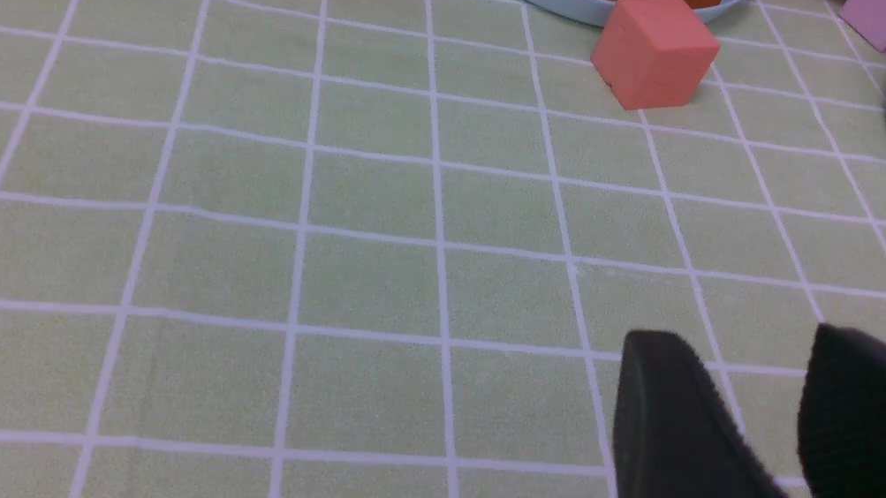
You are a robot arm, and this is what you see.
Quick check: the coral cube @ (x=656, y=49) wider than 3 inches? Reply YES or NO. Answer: NO
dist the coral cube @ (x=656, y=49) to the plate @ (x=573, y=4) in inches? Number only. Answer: 2.6
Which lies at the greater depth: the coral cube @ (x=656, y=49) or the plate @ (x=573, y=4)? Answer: plate
